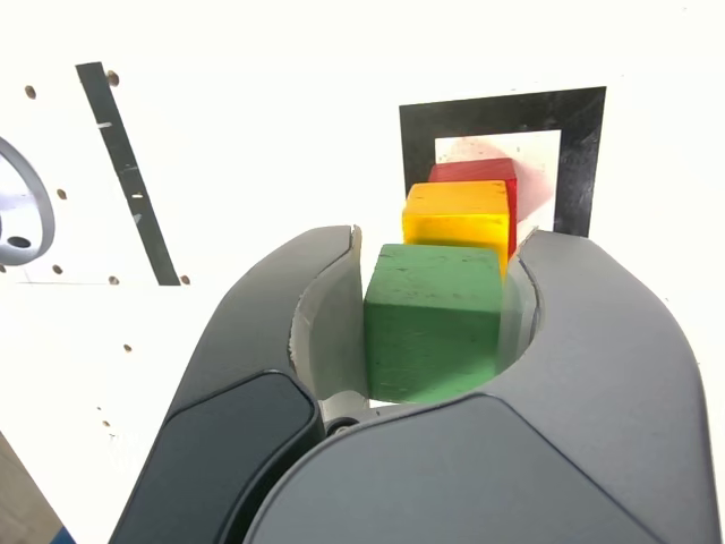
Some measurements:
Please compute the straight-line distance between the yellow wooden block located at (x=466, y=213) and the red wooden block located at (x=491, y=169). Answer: 0.064 metres
